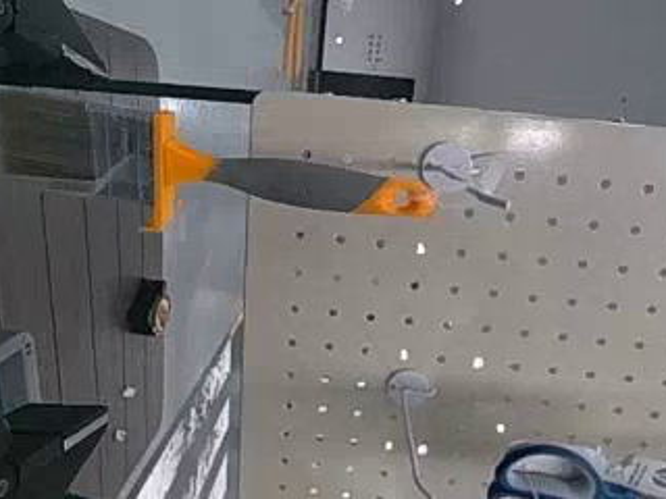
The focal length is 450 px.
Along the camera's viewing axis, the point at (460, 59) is 460 cm out.
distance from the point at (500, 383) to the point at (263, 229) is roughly 22 cm
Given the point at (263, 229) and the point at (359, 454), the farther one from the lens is the point at (359, 454).
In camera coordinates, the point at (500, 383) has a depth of 35 cm.
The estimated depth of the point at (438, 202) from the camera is 32 cm.
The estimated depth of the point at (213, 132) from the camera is 176 cm.
